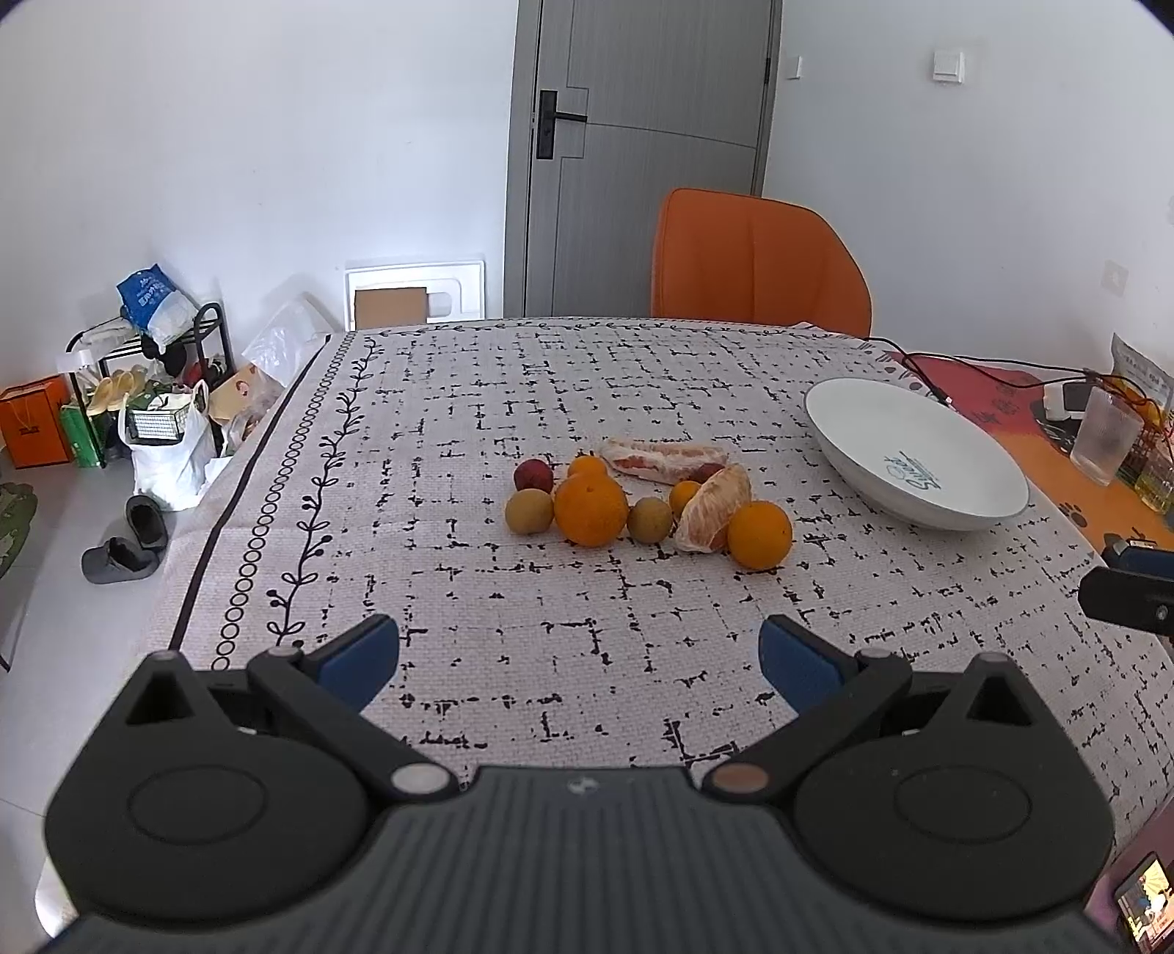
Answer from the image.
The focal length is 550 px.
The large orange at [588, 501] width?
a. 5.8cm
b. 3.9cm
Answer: b
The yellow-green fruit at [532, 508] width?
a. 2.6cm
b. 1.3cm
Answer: a
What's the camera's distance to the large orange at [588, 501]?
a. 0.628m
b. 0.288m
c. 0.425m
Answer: b
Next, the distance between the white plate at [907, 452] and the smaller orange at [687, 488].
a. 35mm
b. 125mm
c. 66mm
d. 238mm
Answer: d
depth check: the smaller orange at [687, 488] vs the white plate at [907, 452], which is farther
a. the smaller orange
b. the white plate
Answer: b
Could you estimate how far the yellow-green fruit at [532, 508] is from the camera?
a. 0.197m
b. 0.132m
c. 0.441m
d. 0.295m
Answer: d
